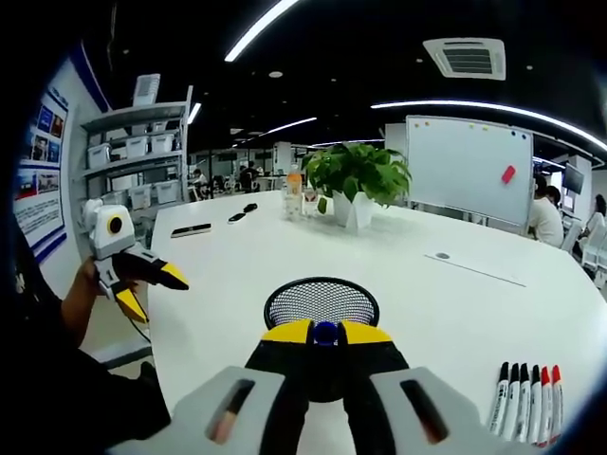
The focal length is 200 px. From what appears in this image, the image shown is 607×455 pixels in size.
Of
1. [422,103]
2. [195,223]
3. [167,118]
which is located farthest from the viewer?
[422,103]

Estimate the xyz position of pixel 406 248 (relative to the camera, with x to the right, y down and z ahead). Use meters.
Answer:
(0.243, 0.047, 0.513)

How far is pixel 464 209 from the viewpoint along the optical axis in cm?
101.0

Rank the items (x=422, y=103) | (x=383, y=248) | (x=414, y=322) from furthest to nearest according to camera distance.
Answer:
(x=422, y=103), (x=383, y=248), (x=414, y=322)

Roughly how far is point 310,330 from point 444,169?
4.296 ft

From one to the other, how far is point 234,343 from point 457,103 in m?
4.423

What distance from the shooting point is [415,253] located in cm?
48.3

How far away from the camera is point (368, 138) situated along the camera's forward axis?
179.77 inches

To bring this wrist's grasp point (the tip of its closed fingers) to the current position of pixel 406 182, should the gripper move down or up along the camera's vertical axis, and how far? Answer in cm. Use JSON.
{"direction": "up", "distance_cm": 21.6}

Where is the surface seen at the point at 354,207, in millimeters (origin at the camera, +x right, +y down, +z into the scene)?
(117, -81, 641)

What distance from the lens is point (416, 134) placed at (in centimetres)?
109.3

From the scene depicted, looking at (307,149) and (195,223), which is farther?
(307,149)

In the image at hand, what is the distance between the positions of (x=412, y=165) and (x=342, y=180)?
0.852 m

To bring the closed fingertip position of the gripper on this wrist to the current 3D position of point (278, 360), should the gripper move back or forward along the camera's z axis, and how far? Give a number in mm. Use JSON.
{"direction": "back", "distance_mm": 59}

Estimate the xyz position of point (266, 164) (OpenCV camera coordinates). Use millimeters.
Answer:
(-1397, -1844, 5133)

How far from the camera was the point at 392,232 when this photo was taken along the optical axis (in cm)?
64.9

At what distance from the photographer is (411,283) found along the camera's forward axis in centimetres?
34.5

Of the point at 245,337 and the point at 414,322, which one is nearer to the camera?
the point at 245,337

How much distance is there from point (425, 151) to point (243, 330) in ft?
4.401

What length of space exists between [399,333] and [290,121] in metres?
5.431

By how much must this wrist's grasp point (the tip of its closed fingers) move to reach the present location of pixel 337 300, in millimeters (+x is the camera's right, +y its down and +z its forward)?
(6, 7, 44)

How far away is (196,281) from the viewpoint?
1.112 ft

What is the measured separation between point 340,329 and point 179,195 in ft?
8.014

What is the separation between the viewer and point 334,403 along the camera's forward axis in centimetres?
13.4

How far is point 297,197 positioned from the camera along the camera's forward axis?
811 millimetres

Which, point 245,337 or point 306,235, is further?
point 306,235

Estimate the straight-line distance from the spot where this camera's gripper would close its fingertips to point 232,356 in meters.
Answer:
0.157
